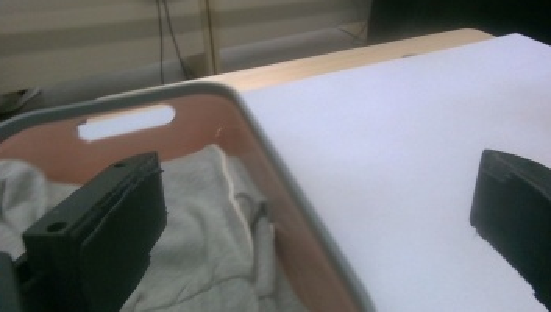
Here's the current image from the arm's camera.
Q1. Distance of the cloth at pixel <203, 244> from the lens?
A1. 22.7 centimetres

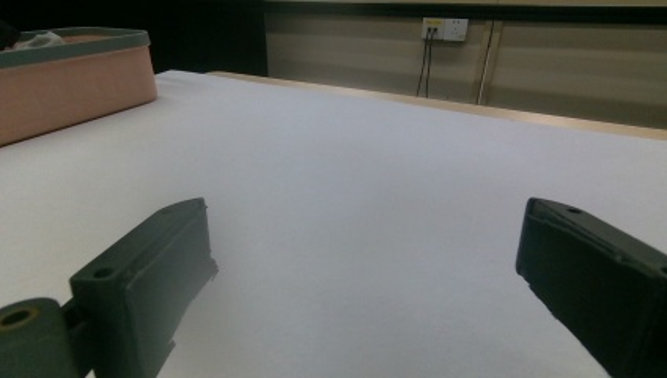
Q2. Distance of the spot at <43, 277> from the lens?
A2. 20.0 centimetres

